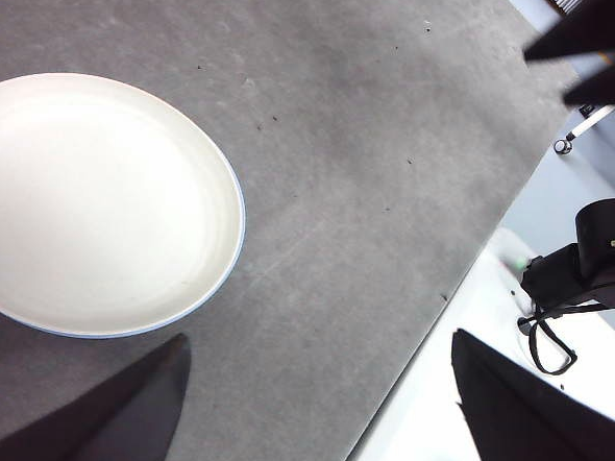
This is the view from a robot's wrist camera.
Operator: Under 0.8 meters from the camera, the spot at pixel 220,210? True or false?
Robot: True
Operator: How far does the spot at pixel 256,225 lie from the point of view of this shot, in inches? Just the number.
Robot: 16
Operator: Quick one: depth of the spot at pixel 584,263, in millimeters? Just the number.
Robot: 442
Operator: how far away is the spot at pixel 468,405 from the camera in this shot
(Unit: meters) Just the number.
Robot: 0.11
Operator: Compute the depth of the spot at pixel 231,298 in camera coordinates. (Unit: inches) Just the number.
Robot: 15
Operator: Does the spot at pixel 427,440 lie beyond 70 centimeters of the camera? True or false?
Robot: False
